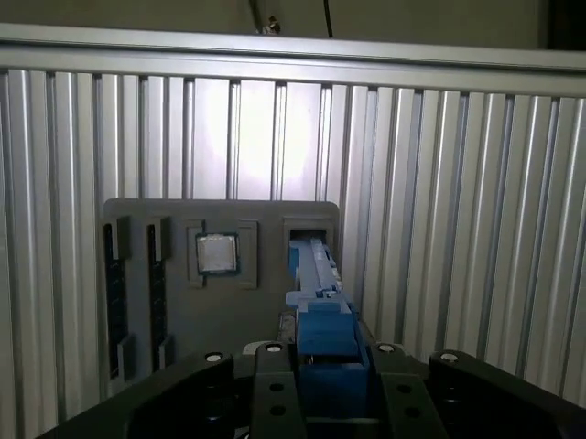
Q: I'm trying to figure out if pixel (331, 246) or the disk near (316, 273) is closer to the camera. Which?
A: The disk near (316, 273).
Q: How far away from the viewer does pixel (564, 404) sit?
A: I'd say 8.6 cm.
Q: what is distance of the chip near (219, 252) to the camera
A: Roughly 30.6 cm.
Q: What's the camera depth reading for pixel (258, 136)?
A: 31.2 cm from the camera.
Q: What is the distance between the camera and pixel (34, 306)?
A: 33.0 cm, roughly.
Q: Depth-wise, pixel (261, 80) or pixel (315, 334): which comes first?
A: The nearer one is pixel (315, 334).
